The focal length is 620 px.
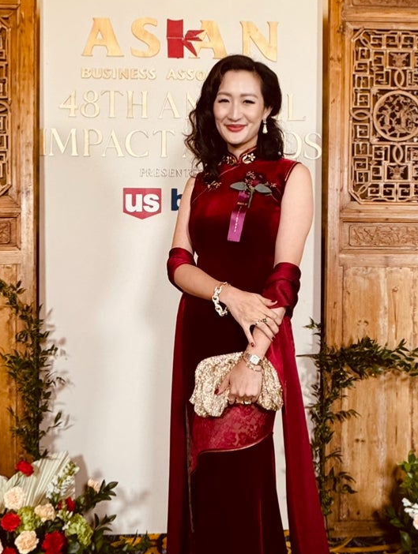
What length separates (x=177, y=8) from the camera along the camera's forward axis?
3.20 metres

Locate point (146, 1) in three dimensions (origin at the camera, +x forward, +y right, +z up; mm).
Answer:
(3185, -324, 1433)

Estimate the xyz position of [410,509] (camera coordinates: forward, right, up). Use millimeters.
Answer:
(2918, 948, -1091)

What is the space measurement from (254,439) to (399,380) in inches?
65.8

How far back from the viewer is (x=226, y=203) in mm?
1955

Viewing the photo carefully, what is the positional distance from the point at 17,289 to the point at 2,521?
1077 mm

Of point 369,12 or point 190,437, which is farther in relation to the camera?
point 369,12

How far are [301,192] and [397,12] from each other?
187cm

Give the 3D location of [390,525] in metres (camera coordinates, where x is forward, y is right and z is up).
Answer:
(3.25, 0.95, -1.30)

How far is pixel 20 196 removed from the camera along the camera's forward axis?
3.12m

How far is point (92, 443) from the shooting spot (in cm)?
323

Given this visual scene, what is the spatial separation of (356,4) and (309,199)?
1.83 m

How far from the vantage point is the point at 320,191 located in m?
3.31

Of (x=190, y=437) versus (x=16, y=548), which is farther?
(x=16, y=548)

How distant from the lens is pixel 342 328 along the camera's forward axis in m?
3.25

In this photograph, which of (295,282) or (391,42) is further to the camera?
(391,42)

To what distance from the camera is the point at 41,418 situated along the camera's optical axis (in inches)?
122

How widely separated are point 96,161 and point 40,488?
163cm

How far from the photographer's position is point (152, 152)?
321cm

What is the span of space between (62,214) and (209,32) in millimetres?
1221

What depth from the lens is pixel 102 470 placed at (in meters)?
3.23
